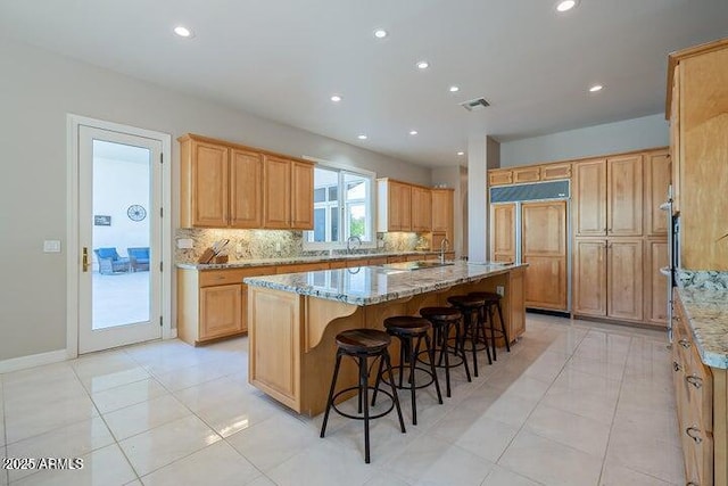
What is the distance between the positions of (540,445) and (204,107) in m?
4.89

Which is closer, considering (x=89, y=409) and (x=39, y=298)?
(x=89, y=409)

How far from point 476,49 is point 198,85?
10.1 feet

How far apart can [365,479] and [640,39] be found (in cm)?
411

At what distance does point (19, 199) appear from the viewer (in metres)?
3.16

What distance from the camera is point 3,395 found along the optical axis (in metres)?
2.61

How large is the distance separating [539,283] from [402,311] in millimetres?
3417

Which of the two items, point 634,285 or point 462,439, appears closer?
point 462,439

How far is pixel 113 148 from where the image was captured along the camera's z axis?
3729mm

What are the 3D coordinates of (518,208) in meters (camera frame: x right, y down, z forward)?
(2.50, -0.55, 5.56)

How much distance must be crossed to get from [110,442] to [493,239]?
5453 millimetres

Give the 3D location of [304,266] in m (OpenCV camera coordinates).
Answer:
(-0.85, 0.34, 4.88)

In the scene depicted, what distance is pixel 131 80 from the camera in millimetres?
3789

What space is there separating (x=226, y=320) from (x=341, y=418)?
2.29 metres

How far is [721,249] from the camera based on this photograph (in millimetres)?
2123

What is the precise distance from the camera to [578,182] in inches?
200

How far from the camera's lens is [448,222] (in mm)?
8008

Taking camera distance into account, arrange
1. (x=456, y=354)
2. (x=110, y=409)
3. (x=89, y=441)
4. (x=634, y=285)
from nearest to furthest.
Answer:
(x=89, y=441), (x=110, y=409), (x=456, y=354), (x=634, y=285)

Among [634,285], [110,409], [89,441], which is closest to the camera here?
[89,441]

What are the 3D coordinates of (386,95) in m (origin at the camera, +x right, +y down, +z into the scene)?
(0.28, -1.85, 4.29)

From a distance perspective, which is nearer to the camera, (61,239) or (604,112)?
(61,239)

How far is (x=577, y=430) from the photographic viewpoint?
7.13 feet

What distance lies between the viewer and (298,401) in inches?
89.6
